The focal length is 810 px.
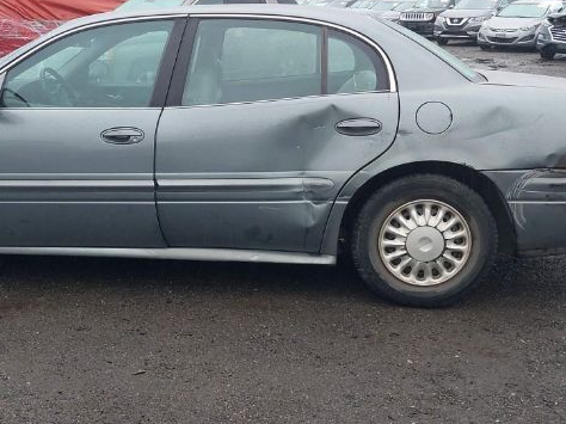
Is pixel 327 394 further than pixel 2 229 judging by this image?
No

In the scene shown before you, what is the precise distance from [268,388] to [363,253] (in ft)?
3.66

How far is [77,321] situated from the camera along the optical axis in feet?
13.3

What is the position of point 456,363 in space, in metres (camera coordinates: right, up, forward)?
(0.77, -0.68, 3.75)

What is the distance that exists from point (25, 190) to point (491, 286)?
2.65 metres

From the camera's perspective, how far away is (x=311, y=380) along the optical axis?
3.53 meters

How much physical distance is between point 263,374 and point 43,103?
6.27 ft

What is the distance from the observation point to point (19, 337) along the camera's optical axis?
3.86m

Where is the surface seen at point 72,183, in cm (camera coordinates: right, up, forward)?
(-110, 15, 416)

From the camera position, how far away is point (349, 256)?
16.7ft

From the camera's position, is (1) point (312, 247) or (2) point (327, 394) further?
(1) point (312, 247)

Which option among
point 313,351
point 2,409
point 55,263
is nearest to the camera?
point 2,409

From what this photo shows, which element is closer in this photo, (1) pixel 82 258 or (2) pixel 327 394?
(2) pixel 327 394

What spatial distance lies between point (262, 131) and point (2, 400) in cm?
181

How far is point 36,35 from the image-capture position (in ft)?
42.1

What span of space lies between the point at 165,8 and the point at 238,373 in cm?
215

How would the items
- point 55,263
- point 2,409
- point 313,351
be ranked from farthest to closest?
point 55,263, point 313,351, point 2,409

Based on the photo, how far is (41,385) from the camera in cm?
340

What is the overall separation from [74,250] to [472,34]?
70.0 feet

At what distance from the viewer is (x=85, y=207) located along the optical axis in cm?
419

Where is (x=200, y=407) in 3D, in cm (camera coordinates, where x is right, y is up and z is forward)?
(-33, -79, 327)

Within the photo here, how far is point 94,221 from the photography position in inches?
166

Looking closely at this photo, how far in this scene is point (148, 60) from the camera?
433cm
